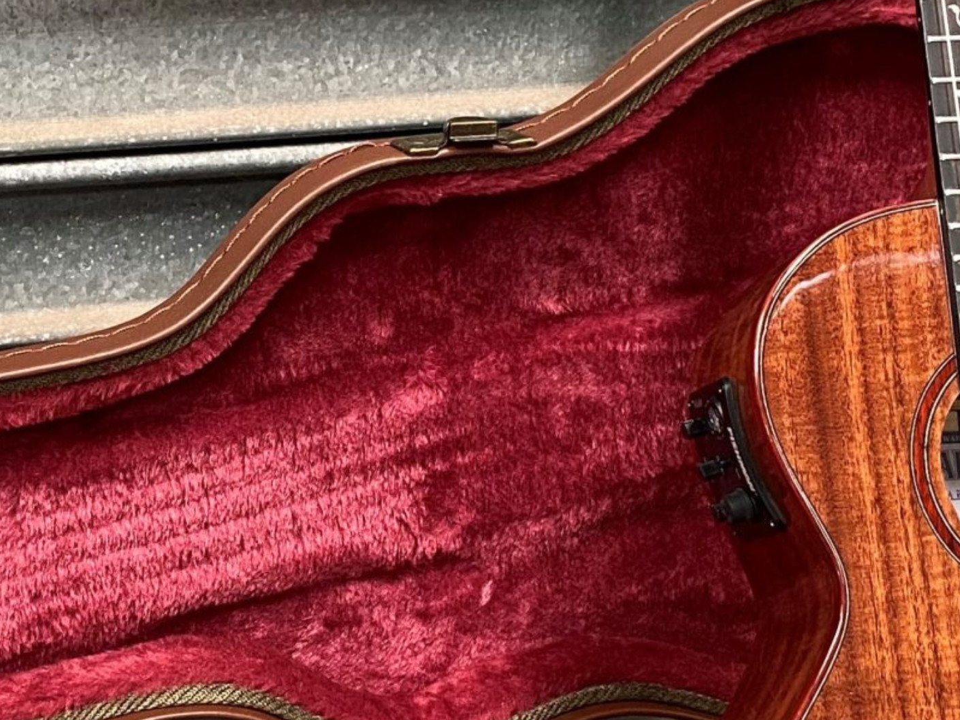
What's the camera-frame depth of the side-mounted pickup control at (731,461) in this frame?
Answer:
The depth is 87.4 centimetres.
